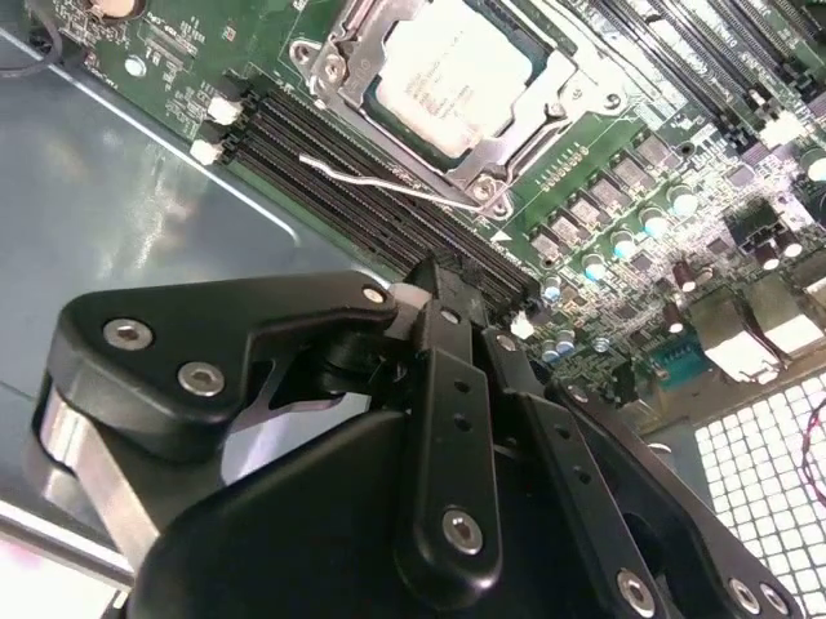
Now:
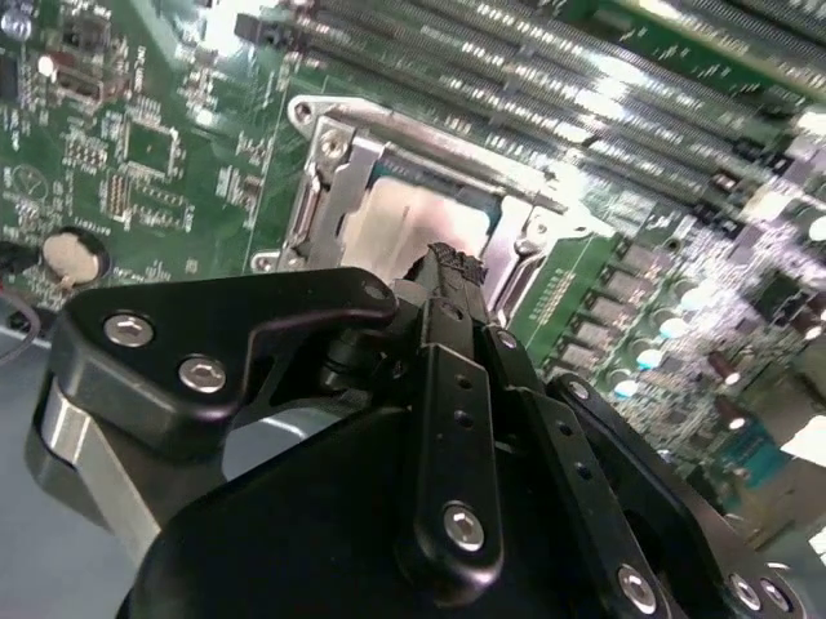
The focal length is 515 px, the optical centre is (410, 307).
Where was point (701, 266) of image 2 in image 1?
[702, 177]
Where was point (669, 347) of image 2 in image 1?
[645, 246]
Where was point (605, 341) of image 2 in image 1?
[594, 223]
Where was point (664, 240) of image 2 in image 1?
[680, 142]
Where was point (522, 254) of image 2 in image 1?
[549, 116]
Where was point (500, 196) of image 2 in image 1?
[549, 49]
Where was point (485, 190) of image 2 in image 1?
[538, 39]
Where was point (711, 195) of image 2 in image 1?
[740, 108]
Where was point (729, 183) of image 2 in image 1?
[760, 101]
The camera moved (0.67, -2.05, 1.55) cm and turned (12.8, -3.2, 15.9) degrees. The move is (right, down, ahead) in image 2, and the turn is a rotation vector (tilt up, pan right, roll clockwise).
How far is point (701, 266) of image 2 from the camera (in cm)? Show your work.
Match in image 1: (702, 177)
Lens distortion: small
Without the rotation = (702, 177) rotated by (-12.8, 3.2, -15.9) degrees = (695, 214)
Parallax in y = 214 - 266 = -52 px
Pixels from centre = 214 - 307 = -93 px
Depth = (focal length * move down - pixels from centre * move ahead) / parallax = (515 * (-2.05) - (-93) * 1.55) / (-52) = (-1055.75 - (-144.15)) / (-52) = -911.6 / (-52) = 17.5 cm
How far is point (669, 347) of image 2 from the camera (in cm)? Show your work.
Match in image 1: (645, 246)
Lens distortion: small
Without the rotation = (645, 246) rotated by (-12.8, 3.2, -15.9) degrees = (666, 293)
Parallax in y = 293 - 347 = -54 px
Pixels from centre = 293 - 307 = -14 px
Depth = (focal length * move down - pixels from centre * move ahead) / parallax = (515 * (-2.05) - (-14) * 1.55) / (-54) = (-1055.75 - (-21.7)) / (-54) = -1034.05 / (-54) = 19.1 cm
